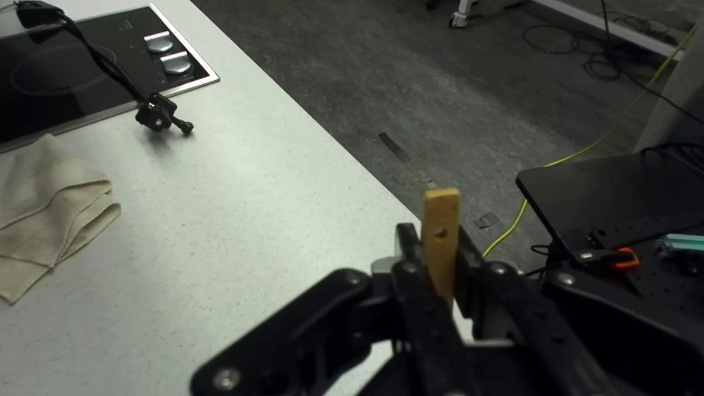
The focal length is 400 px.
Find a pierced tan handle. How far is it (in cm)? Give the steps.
Location: (441, 205)
Endpoints: (424, 248), (456, 249)
Apparent size = sqrt((456 - 424)^2 + (249 - 248)^2) = 32 px
True size ≈ 1.2 cm
Depth = focal length * true size / apparent size = 400 * 1.2 / 32 = 15.0 cm
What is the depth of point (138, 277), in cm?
39.6
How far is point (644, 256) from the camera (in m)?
0.57
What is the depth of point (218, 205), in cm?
45.8
